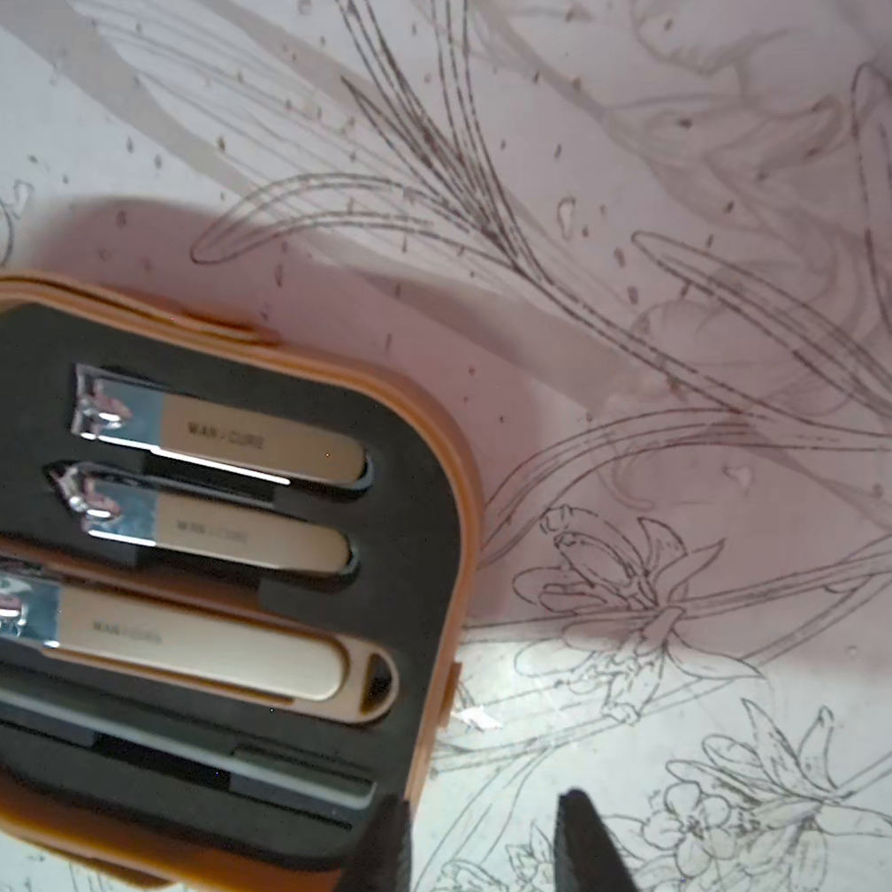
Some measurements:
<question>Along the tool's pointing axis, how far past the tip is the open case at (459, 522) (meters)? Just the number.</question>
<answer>0.031</answer>
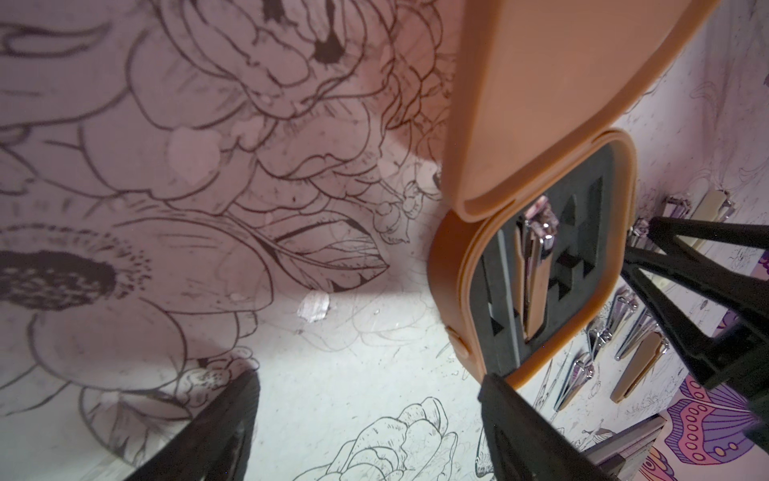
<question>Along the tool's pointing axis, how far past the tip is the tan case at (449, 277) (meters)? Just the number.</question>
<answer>0.021</answer>
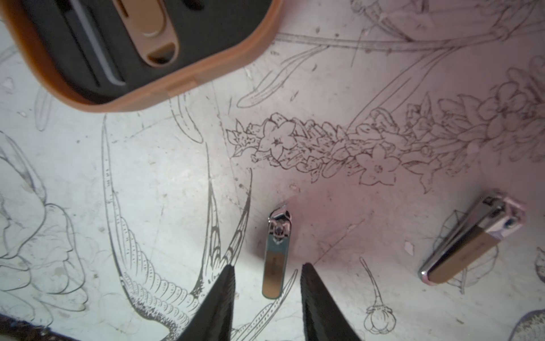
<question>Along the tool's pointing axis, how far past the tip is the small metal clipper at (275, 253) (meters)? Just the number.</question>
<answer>0.011</answer>
